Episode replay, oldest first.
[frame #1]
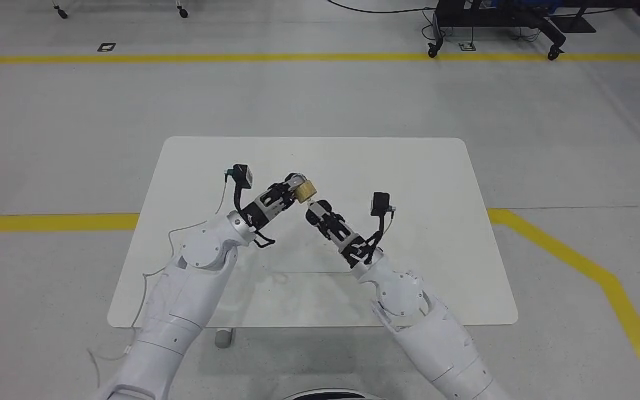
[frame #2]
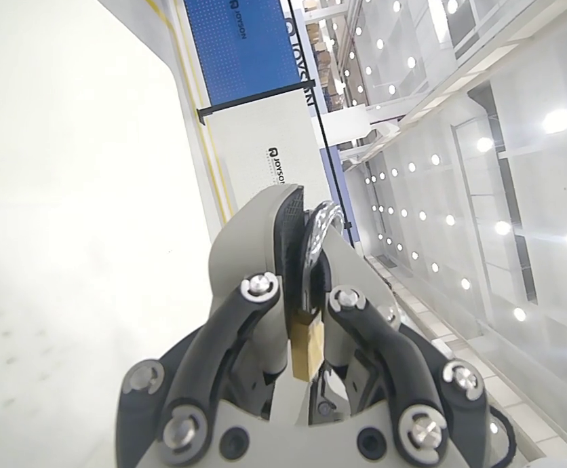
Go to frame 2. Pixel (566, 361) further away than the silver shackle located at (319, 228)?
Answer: yes
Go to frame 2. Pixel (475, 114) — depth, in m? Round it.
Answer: 4.8 m
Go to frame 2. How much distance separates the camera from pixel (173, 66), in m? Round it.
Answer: 2.6 m
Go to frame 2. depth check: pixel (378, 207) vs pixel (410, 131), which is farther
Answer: pixel (378, 207)
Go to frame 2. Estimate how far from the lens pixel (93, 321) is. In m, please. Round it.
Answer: 0.3 m
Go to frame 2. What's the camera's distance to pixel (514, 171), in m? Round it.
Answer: 4.3 m
